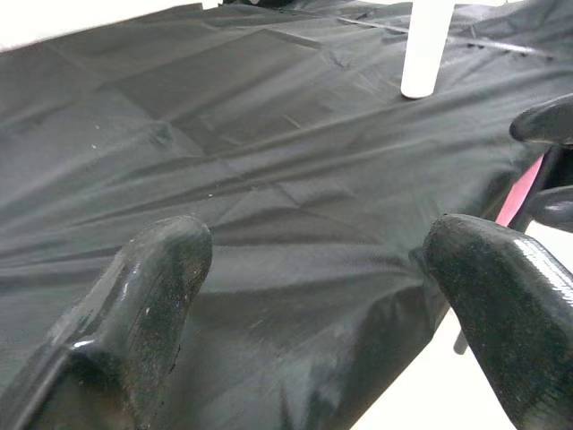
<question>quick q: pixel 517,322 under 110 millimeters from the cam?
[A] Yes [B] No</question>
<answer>A</answer>
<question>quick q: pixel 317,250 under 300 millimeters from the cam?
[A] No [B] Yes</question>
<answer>B</answer>
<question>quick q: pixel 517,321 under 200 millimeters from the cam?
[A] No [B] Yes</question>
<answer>B</answer>
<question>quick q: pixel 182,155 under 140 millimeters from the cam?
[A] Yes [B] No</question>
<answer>B</answer>
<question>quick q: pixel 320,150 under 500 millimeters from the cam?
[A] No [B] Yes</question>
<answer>B</answer>
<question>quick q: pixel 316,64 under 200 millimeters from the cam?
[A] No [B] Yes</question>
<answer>A</answer>
